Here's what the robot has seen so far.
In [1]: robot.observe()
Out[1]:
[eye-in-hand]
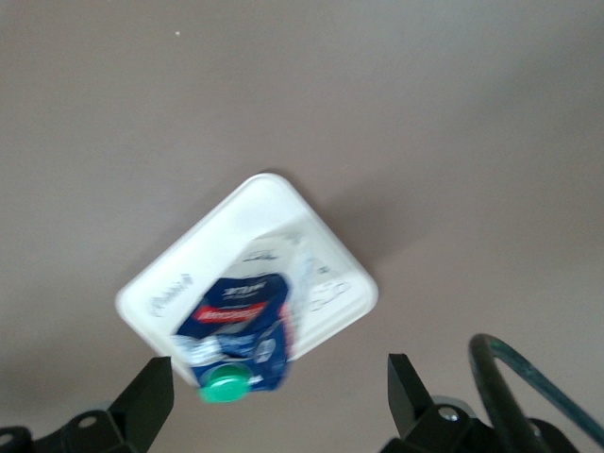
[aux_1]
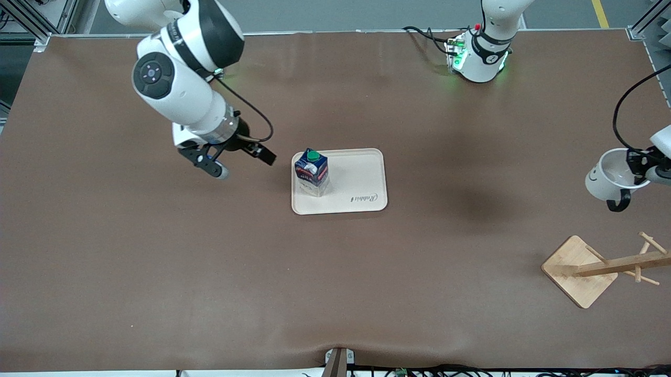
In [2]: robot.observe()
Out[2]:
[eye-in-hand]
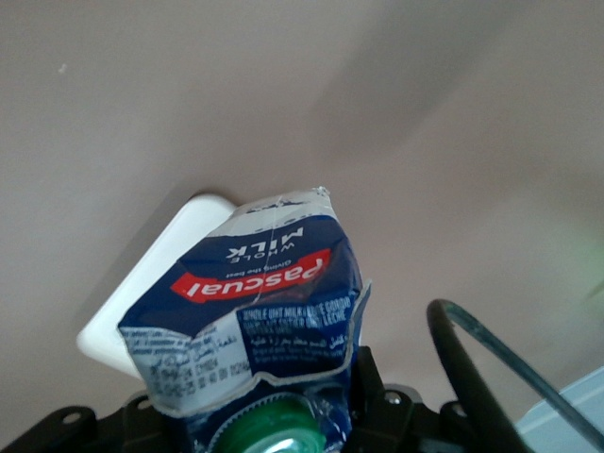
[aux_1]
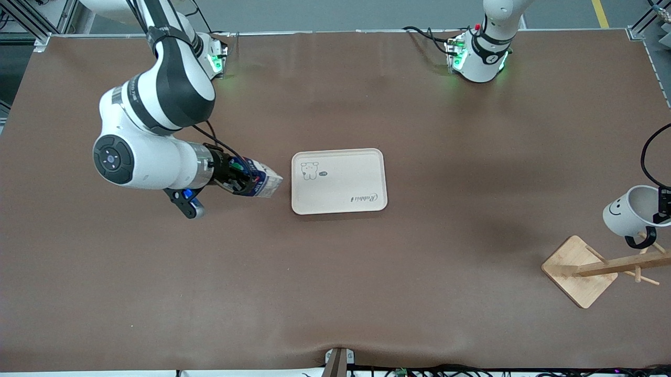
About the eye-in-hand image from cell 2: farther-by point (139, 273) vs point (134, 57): 11 cm
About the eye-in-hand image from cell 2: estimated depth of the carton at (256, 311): 10 cm
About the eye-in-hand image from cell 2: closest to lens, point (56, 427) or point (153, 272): point (56, 427)
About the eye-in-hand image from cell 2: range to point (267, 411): 10 cm
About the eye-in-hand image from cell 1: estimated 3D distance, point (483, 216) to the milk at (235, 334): 30 cm
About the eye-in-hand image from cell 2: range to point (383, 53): 36 cm
